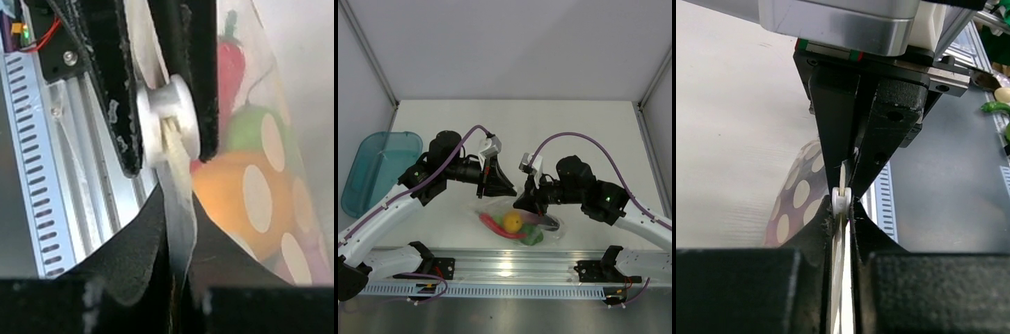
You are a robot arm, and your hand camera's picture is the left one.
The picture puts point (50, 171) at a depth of 46.4 centimeters.
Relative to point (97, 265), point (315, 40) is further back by 30.9 centimeters.
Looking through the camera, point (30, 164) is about 47.1 centimeters away.
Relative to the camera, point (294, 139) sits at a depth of 39.2 centimeters.
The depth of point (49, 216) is 45.5 centimeters.
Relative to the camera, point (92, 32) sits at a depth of 8.8 centimeters.
